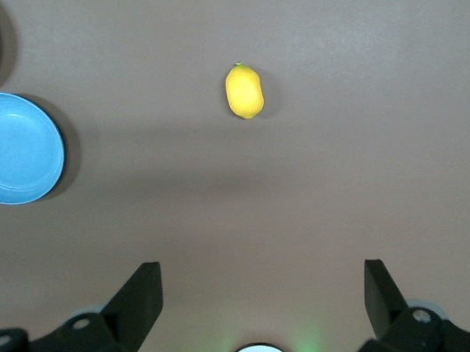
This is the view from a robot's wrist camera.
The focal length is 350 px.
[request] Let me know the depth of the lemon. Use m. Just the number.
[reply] 0.53
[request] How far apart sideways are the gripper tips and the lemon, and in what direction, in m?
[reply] left by 0.05
